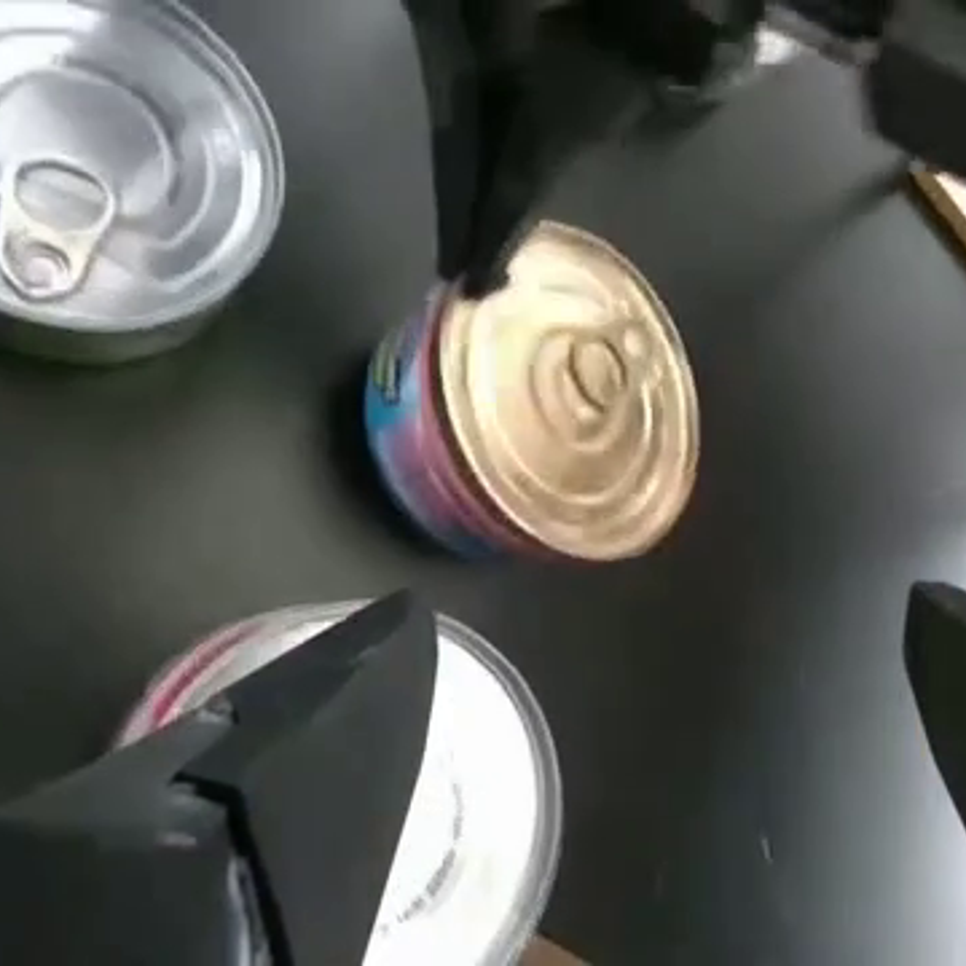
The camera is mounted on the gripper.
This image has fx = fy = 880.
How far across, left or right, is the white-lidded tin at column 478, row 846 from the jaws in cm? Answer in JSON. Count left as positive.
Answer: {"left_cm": 3.1}
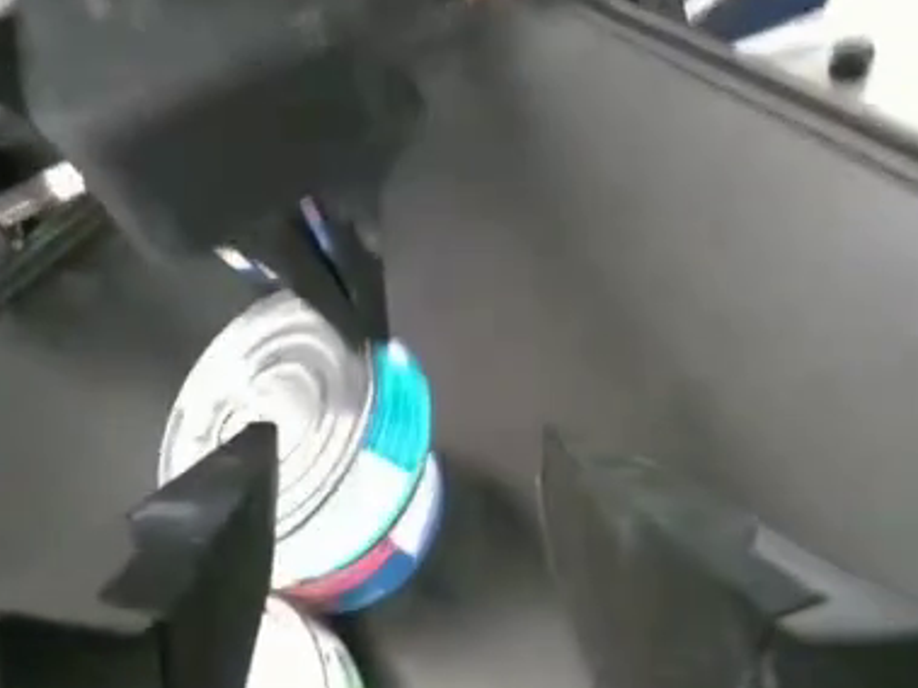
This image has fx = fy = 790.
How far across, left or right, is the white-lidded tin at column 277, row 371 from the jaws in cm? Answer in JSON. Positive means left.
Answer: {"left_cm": 3.2}
